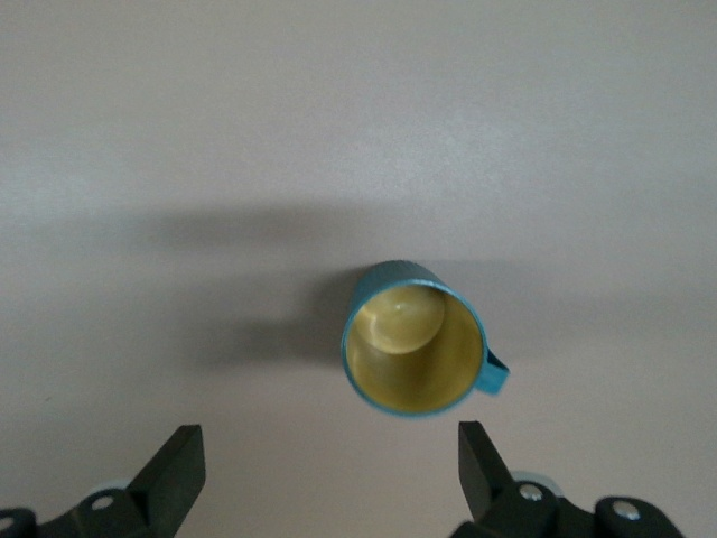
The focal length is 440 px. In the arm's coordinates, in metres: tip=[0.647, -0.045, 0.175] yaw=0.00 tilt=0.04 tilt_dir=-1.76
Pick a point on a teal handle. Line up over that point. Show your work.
Teal handle: pixel (494, 372)
Spot straight below the gripper: (347, 311)
Offset right in the image ≈ 0.097 m
Offset up in the image ≈ -0.027 m
Image right, in the arm's axes = (cos(yaw), sin(yaw)) = (cos(0.00), sin(0.00)) = (1.000, 0.000)
Image up, in the arm's axes = (-sin(yaw), cos(yaw)) = (0.000, 1.000)
Move = offset right × image right + offset up × image up = 0.097 × (1.000, 0.000) + (-0.027) × (0.000, 1.000) = (0.097, -0.027) m
New position = tip + move = (0.647, -0.045) + (0.097, -0.027) = (0.744, -0.072) m
Length of the move = √(0.097² + (-0.027)²) = 0.101 m
Lined up before the move (within 0.02 m)? 0.101 ≥ 0.02, so no
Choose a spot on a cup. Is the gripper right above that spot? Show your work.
Cup: pixel (417, 353)
Spot straight below the gripper: (347, 311)
Offset right in the image ≈ 0.054 m
Offset up in the image ≈ -0.033 m
Image right, in the arm's axes = (cos(yaw), sin(yaw)) = (cos(0.00), sin(0.00)) = (1.000, 0.000)
Image up, in the arm's axes = (-sin(yaw), cos(yaw)) = (0.000, 1.000)
Move = offset right × image right + offset up × image up = 0.054 × (1.000, 0.000) + (-0.033) × (0.000, 1.000) = (0.054, -0.033) m
New position = tip + move = (0.647, -0.045) + (0.054, -0.033) = (0.701, -0.078) m
Length of the move = √(0.054² + (-0.033)²) = 0.063 m
Lined up (within 0.02 m)? 0.063 ≥ 0.02, so no
